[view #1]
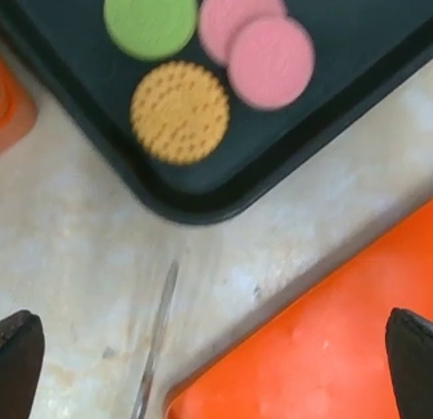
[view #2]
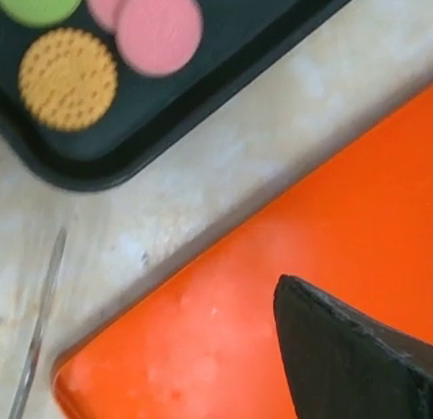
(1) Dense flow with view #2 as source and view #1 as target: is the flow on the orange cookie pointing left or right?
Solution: right
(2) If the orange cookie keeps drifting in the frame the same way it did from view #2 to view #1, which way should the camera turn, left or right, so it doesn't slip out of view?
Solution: right
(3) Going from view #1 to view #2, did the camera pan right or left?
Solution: right
